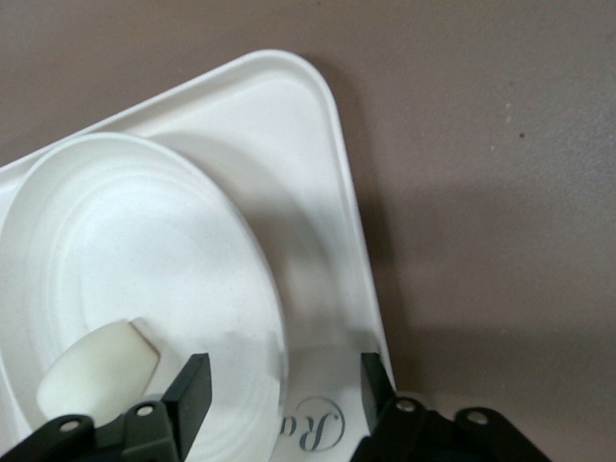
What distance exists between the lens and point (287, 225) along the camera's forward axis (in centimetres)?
16.7

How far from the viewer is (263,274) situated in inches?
6.65

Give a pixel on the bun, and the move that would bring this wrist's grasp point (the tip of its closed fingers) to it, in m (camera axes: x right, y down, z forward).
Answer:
[97,371], offset (-0.090, 0.006, 0.012)

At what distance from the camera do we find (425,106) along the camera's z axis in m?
0.139

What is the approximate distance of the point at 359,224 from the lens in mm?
149

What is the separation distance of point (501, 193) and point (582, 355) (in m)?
0.062

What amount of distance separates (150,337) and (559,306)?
0.189 meters

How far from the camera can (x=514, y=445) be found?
3.62 inches

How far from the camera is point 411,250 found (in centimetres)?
14.6

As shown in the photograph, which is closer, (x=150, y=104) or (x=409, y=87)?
(x=409, y=87)

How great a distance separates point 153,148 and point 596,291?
0.186 m

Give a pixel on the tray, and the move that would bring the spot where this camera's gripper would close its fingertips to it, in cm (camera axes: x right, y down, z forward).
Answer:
[289,125], offset (0.2, -10.6, -0.2)

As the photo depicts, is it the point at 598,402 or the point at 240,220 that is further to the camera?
the point at 240,220

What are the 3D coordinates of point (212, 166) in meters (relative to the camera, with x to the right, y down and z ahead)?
(-0.047, -0.032, 0.178)

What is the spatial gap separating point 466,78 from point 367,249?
0.241 feet

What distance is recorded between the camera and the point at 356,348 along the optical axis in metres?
0.160

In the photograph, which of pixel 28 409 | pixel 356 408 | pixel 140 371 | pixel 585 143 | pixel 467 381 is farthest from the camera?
pixel 28 409

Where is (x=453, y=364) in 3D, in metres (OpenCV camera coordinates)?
(0.056, 0.051, 0.144)

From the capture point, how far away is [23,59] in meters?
0.227

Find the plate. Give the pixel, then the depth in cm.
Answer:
(135, 250), 19.5 cm
